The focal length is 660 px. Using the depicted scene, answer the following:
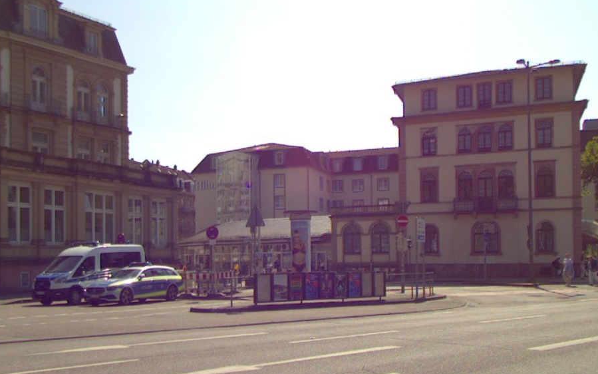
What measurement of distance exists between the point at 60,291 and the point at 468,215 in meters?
37.7

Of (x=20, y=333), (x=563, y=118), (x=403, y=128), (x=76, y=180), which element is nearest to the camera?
(x=20, y=333)

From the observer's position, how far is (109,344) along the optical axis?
35.3 feet

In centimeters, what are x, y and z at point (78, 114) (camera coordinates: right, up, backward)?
(-1520, 481, -4472)

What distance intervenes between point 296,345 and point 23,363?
430 cm

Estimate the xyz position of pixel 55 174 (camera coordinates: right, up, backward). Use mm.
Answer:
(-13111, 674, -34583)

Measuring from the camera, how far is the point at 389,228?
191 ft

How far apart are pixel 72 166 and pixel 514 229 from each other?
34802 millimetres

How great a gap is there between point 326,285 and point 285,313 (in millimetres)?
4659

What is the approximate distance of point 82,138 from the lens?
44.9 meters

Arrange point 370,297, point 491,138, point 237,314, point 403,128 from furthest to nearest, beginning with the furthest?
point 491,138 > point 403,128 > point 370,297 > point 237,314

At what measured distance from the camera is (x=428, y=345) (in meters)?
10.6

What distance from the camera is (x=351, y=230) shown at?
2335 inches

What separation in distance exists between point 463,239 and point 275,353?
47.4 metres

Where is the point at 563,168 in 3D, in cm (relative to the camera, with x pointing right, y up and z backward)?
(2012, 120, -5352)

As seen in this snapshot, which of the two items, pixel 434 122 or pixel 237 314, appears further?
pixel 434 122

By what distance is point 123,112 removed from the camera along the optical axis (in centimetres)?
4796

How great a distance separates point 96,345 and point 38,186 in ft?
82.9

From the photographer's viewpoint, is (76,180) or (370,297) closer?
(370,297)

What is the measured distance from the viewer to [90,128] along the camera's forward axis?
45.1 m

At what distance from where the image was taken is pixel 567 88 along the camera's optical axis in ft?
178

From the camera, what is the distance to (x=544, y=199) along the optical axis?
53682 mm
